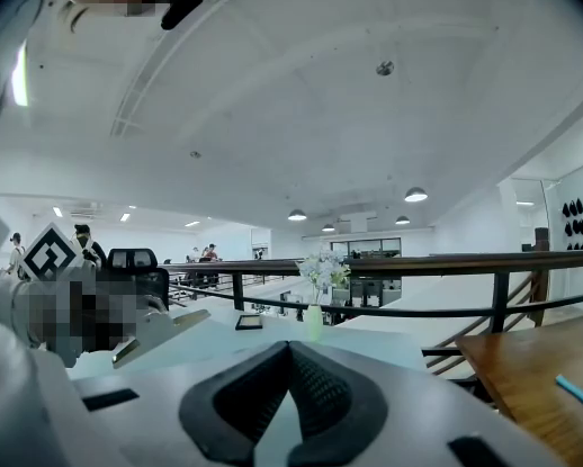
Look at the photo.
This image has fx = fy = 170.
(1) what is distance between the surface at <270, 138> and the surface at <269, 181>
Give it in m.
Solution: about 1.17 metres
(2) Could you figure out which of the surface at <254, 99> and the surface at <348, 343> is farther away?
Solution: the surface at <254, 99>
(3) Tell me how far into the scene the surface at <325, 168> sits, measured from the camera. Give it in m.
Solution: about 3.77 metres
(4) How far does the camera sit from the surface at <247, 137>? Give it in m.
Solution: about 2.73 metres
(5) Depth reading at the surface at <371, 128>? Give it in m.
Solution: about 2.71 metres
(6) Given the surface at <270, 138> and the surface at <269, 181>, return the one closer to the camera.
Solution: the surface at <270, 138>
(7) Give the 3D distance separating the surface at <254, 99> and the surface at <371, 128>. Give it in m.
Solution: about 2.03 metres
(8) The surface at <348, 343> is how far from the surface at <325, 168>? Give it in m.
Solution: about 3.84 metres
